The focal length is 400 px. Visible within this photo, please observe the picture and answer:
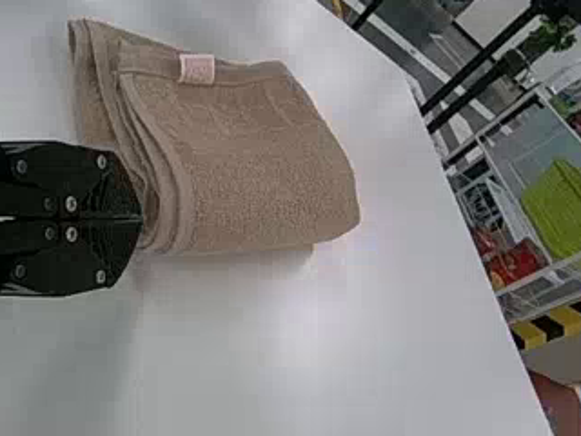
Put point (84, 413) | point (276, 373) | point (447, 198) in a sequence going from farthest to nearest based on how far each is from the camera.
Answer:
1. point (447, 198)
2. point (276, 373)
3. point (84, 413)

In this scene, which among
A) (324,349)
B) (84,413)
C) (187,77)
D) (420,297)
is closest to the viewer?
(84,413)

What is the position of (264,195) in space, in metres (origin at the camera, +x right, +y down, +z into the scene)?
(-0.019, -0.016, 0.272)

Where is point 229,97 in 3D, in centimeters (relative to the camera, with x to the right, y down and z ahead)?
(-5.4, -10.6, 34.3)

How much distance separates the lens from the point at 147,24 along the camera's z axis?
1.247 feet

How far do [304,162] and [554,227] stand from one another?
1.398 metres

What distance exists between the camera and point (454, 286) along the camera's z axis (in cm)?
45.6

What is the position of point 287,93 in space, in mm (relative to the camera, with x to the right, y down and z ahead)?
(-3, -115, 364)

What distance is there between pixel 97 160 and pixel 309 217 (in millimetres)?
166

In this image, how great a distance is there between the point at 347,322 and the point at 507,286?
129.9cm

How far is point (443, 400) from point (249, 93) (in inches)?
12.21

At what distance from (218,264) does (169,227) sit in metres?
0.053

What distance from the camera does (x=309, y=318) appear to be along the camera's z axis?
0.948 ft

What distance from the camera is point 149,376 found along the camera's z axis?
197 mm

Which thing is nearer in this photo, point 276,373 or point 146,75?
point 276,373

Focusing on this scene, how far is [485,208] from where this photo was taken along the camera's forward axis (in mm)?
2283

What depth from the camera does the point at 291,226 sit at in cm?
28.5

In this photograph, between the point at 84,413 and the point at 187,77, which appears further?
the point at 187,77

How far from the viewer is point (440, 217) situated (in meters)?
0.547

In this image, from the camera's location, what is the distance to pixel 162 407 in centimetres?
19.3

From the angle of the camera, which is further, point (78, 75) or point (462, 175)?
point (462, 175)

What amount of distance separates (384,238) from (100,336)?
11.84 inches

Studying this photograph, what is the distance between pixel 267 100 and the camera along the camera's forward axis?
1.161 ft
